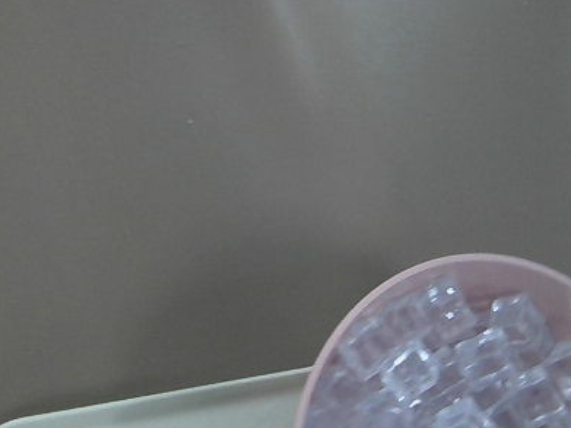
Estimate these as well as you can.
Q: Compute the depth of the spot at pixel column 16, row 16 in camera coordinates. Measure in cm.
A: The spot at pixel column 16, row 16 has a depth from the camera of 43.3 cm.
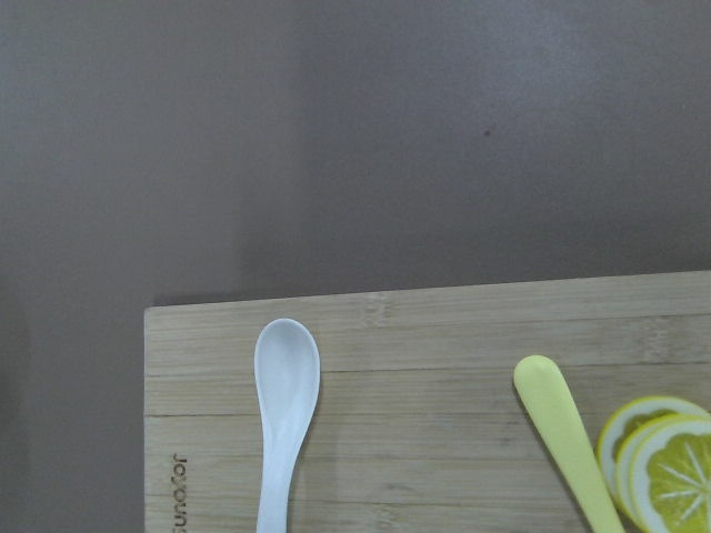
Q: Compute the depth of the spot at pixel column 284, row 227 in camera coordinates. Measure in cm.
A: The spot at pixel column 284, row 227 has a depth from the camera of 31.1 cm.
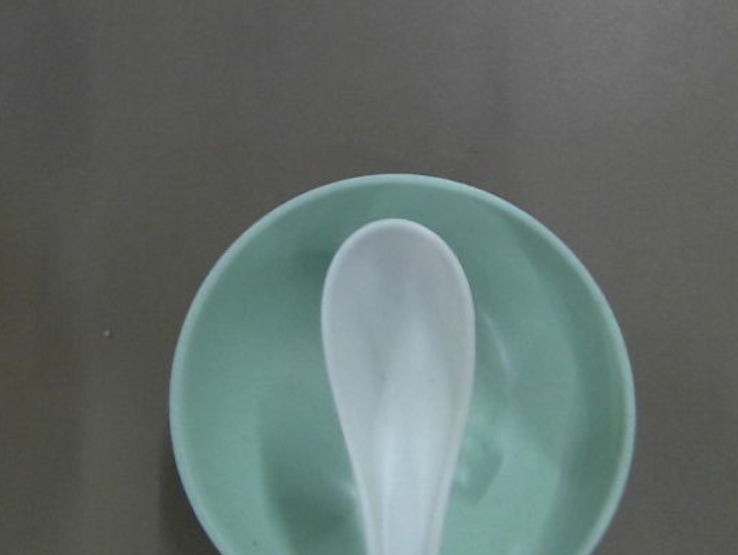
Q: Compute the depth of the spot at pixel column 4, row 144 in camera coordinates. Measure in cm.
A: The spot at pixel column 4, row 144 has a depth from the camera of 26.3 cm.
